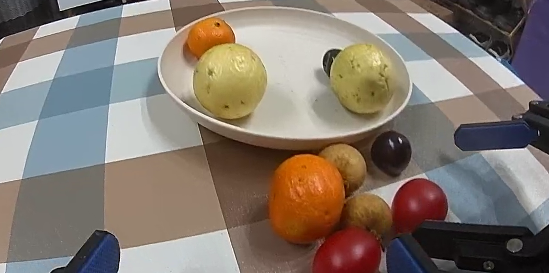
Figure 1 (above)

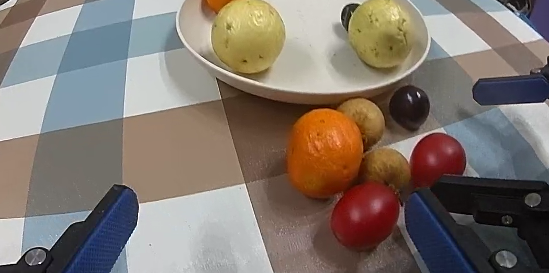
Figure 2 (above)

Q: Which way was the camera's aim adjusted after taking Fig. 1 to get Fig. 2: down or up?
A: down
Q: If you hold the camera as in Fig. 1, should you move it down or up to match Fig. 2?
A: down
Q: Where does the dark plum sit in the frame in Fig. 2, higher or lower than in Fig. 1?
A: higher
